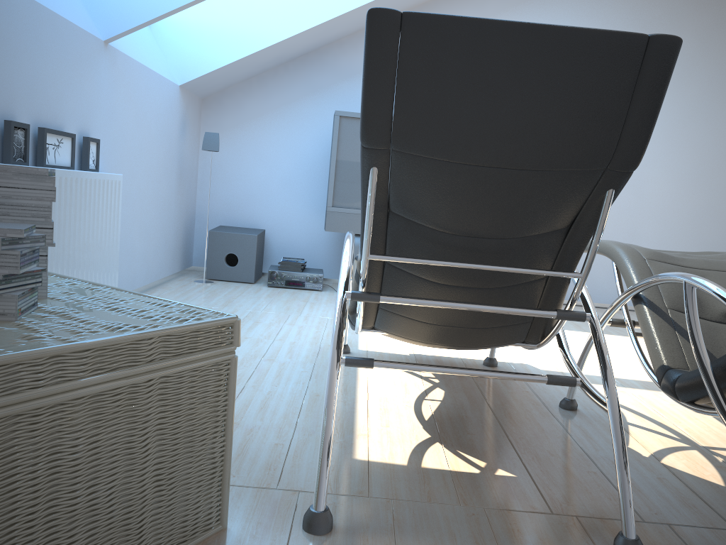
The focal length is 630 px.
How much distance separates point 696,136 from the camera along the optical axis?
5.48 m

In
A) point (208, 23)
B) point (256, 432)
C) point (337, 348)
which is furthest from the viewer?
point (208, 23)

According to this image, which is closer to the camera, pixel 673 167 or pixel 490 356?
pixel 490 356

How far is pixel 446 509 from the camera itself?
65.7 inches

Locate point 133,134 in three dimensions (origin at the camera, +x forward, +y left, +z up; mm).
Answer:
(3954, 1442, 867)

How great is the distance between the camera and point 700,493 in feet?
6.29

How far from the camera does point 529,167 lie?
5.31 ft

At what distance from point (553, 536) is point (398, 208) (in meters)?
0.95

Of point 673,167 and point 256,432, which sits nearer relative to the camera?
point 256,432

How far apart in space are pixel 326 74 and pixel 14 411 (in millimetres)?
4852

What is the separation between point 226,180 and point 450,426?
12.6 feet

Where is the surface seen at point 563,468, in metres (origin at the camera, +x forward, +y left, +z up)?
(2.02, -0.64, -0.63)

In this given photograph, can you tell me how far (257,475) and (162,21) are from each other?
4031 mm

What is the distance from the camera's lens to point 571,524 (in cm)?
165

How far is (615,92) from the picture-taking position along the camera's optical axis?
1517mm

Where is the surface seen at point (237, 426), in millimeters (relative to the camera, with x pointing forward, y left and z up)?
(2108, 422, -517)

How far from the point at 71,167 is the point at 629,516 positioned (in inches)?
110

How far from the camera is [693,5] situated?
17.5 ft

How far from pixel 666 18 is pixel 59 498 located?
19.3ft

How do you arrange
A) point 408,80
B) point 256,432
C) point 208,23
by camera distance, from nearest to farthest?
point 408,80 < point 256,432 < point 208,23

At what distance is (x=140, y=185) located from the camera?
13.6ft

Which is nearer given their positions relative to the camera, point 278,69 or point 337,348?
point 337,348

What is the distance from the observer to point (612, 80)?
1.50 metres
